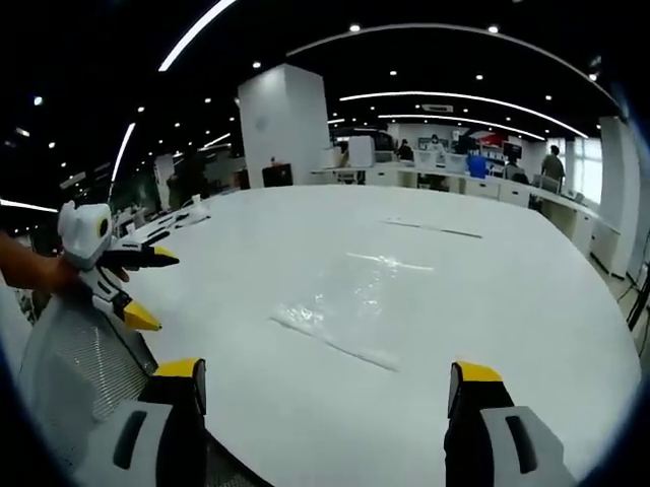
The range from the camera to the spot at (404,191) is 99.8 centimetres.
The actual distance between the spot at (263,91) and the spot at (196,303) is close to 308.4 centimetres.
The distance between the lens and the spot at (256,433) is 13.3 centimetres.
Looking through the camera, the spot at (387,91) is about 347.7 centimetres away.
The camera's distance to the spot at (263,91) comes out to 217.8 centimetres.
